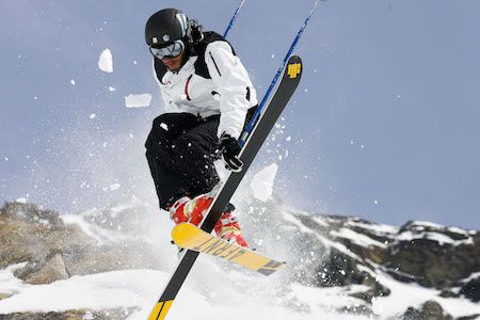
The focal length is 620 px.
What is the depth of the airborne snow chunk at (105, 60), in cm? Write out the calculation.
Edges: (106, 48), (108, 73)
Physical span ≈ 32.8 cm
Span in pixels = √((108 - 106)² + (73 - 48)²) = 25 px
Depth = focal length × physical span / span in pixels = 620 × 32.8 / 25 = 813.4 cm
